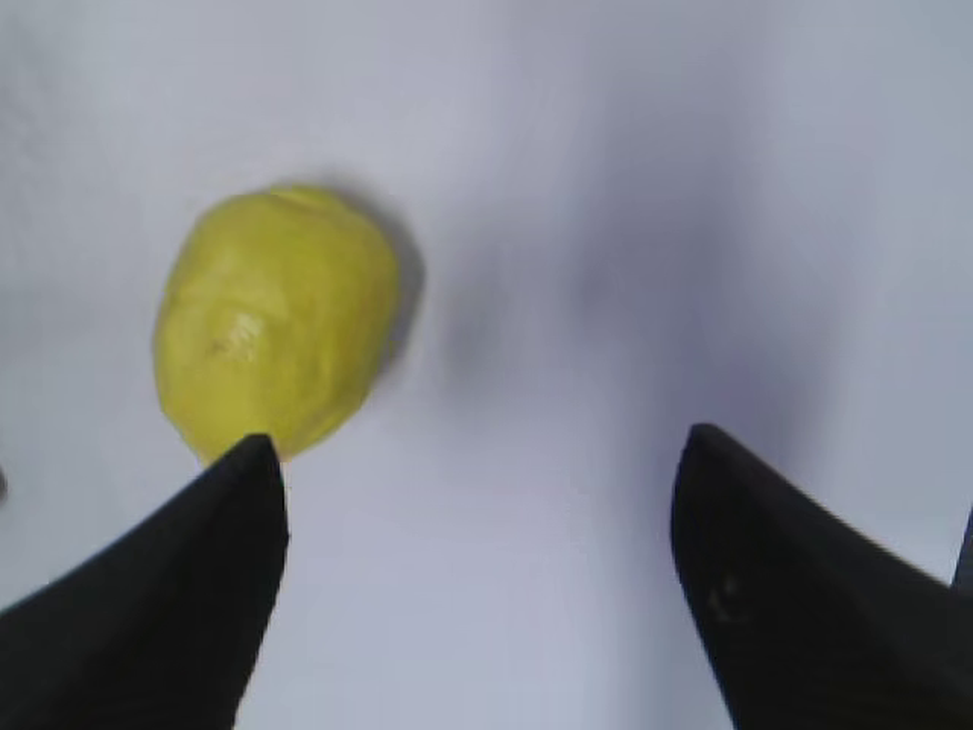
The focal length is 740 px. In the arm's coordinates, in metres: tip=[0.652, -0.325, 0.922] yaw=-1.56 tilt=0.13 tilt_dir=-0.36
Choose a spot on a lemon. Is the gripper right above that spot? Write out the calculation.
Lemon: at (275, 320)
Spot straight below the gripper: (456, 298)
Error right in the image ≈ -0.045 m
Error up in the image ≈ 0.011 m (as if seen from straight overhead; perspective puts the point's pixel below the landing spot)
Image right, in the arm's axes = (cos(yaw), sin(yaw)) = (cos(-1.56), sin(-1.56)) = (0.011, -1.000)
Image up, in the arm's axes = (-sin(yaw), cos(yaw)) = (1.000, 0.011)
Move = error right * image right + error up * image up = -0.045 * (0.011, -1.000) + 0.011 * (1.000, 0.011) = (0.011, 0.045) m
New position = tip + move = (0.652, -0.325) + (0.011, 0.045) = (0.663, -0.280) m
Length of the move = sqrt(0.011^2 + 0.045^2) = 0.046 m
Lined up (within 0.02 m)? 0.046 >= 0.02, so no
